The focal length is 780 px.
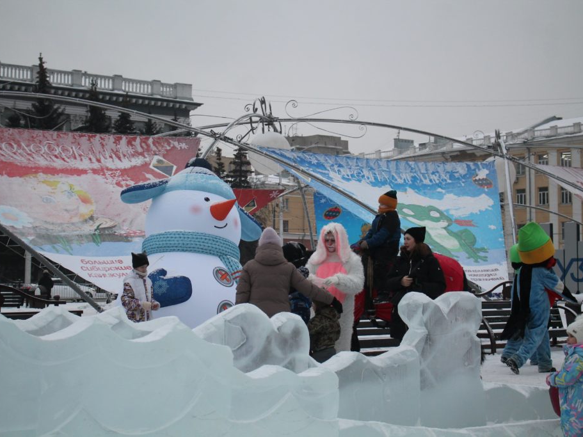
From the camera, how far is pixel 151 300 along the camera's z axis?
7.59 metres

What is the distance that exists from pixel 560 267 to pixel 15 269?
2797cm

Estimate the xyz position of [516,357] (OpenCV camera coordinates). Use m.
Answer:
(2.41, 1.50, 8.35)

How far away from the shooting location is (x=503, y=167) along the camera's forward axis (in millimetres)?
18317

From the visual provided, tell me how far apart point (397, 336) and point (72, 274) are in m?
34.7

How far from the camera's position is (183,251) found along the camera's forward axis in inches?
332

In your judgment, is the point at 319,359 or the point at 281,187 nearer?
the point at 319,359

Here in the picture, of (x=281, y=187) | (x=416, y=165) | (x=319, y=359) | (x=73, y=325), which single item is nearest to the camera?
(x=73, y=325)

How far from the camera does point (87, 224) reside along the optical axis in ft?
38.2

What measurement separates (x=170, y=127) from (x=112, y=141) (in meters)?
35.2

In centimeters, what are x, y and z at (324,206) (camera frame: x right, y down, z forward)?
(81, -28, 1898)

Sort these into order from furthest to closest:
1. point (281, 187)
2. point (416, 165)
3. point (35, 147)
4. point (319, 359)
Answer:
point (281, 187) → point (416, 165) → point (35, 147) → point (319, 359)

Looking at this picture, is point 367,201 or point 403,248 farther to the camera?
point 367,201

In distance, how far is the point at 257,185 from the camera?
37.4m

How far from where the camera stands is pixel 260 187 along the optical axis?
3833 centimetres

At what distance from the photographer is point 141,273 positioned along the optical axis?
748 cm

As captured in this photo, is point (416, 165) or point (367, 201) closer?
point (367, 201)

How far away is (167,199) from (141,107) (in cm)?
4070

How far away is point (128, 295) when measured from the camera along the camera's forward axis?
24.2ft

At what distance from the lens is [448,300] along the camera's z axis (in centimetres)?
568

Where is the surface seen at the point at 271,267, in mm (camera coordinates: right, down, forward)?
(-169, 421, 6677)

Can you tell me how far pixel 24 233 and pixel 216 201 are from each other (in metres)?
3.60

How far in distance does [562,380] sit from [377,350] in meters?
4.29
